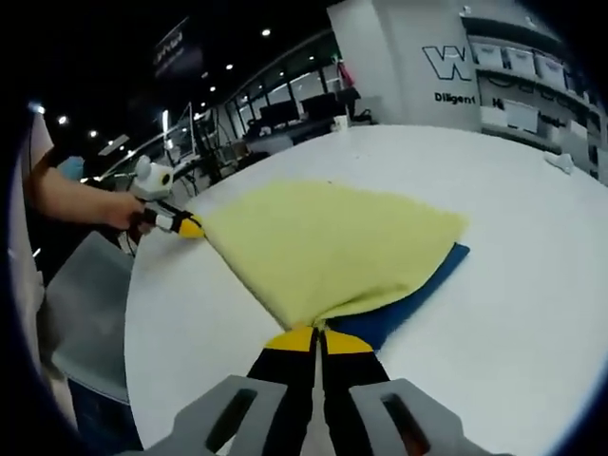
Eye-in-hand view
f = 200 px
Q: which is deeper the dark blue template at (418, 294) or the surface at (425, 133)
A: Ranking the dark blue template at (418, 294) and the surface at (425, 133) by depth, the farther comes out as the surface at (425, 133).
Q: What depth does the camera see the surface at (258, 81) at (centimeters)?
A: Relative to the camera, the surface at (258, 81) sits at a depth of 397.6 cm.
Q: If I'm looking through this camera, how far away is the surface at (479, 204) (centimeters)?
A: In this image, the depth of the surface at (479, 204) is roughly 20.7 cm.
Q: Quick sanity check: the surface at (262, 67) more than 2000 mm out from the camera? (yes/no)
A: Yes.
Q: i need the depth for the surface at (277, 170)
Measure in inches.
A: The camera is separated from the surface at (277, 170) by 22.0 in.
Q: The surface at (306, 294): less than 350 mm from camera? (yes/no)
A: Yes.
